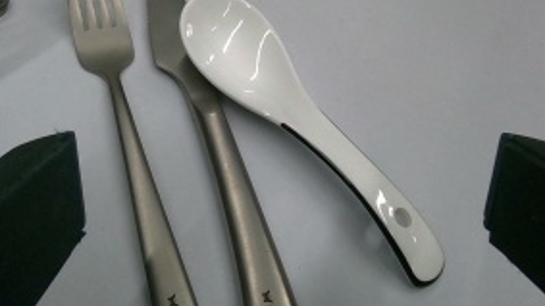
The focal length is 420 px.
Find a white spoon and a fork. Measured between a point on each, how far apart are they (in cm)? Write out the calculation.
White spoon: at (233, 45), depth ≈ 16.9 cm
Fork: at (103, 41), depth ≈ 17.9 cm
Gap in the image plane ≈ 5.7 cm
Depth gap = 17.9 - 16.9 = 1.0 cm
Straight-line distance = √(gap in the image plane² + depth gap²) = √(5.7² + 1.0²) = 5.8 cm
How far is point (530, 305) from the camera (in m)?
0.132
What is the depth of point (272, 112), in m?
0.153
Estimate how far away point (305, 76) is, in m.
0.187
